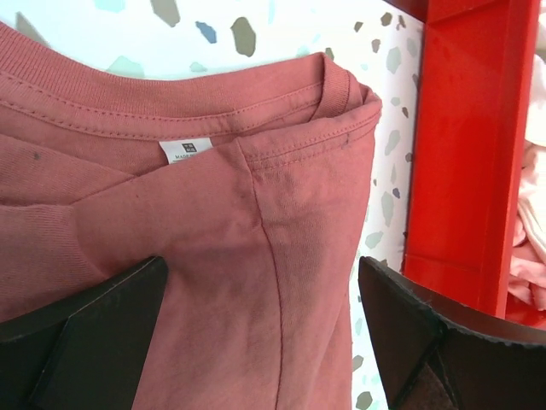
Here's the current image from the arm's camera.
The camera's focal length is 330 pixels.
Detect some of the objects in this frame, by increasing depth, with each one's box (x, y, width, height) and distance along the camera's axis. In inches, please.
dusty red shirt: [0, 25, 380, 385]; 6.2 in
red plastic bin: [392, 0, 154, 326]; 8.5 in
pale pink cloth: [508, 216, 38, 94]; 11.1 in

